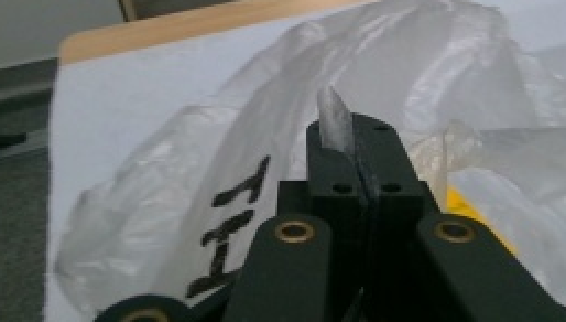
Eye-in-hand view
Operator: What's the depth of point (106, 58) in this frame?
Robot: 45.1 cm
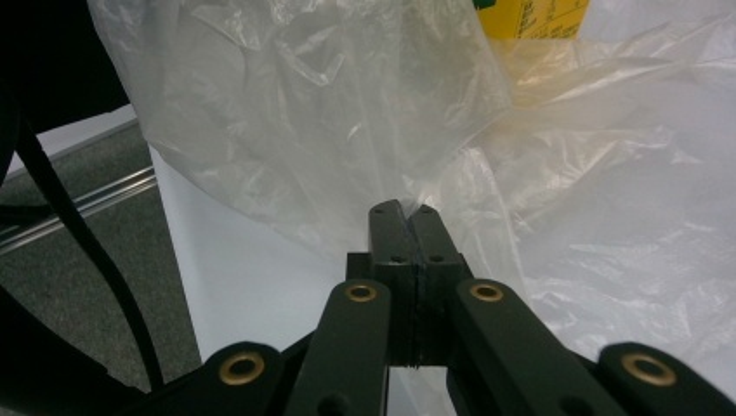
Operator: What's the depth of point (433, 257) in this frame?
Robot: 8.1 cm
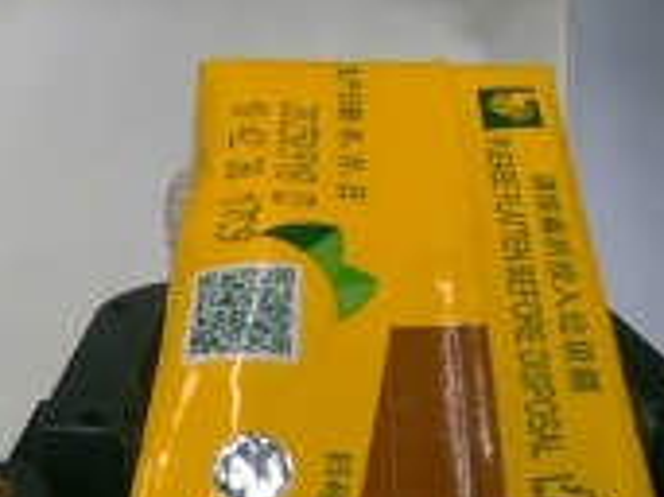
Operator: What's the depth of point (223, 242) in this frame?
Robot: 8.3 cm
